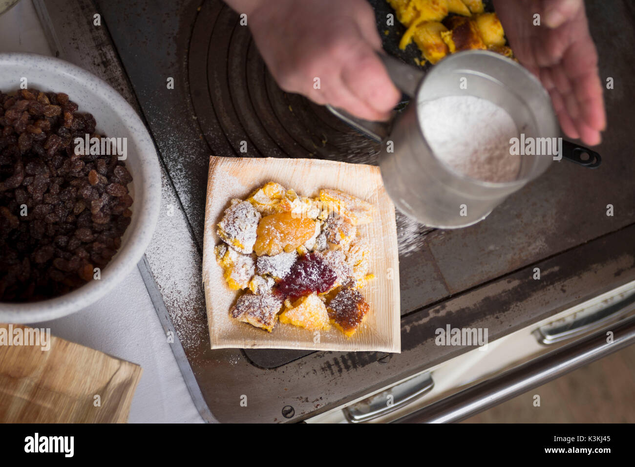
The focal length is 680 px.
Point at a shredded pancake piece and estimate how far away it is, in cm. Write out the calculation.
Pixel: (239, 226)
Opposite edges: (239, 200), (239, 251)
Size in pixels = 251 - 200 = 51 px
Physical size ≈ 4.4 cm
Depth = focal length × physical size / size in pixels = 680 × 4.4 / 51 = 58.7 cm
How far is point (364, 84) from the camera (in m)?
0.472
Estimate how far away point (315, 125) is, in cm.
64.0
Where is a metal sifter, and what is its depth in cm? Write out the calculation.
Pixel: (426, 168)
Opposite edges: (382, 170), (550, 99)
Size in pixels = √((550 - 382)² + (170 - 99)²) = 182 px
Physical size ≈ 11.7 cm
Depth = focal length × physical size / size in pixels = 680 × 11.7 / 182 = 43.7 cm
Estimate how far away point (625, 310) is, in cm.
73.0
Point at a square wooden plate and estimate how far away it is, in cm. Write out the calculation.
Pixel: (304, 185)
Opposite edges: (212, 156), (397, 350)
Size in pixels = √((397 - 212)² + (350 - 156)²) = 268 px
Physical size ≈ 23.9 cm
Depth = focal length × physical size / size in pixels = 680 × 23.9 / 268 = 60.6 cm
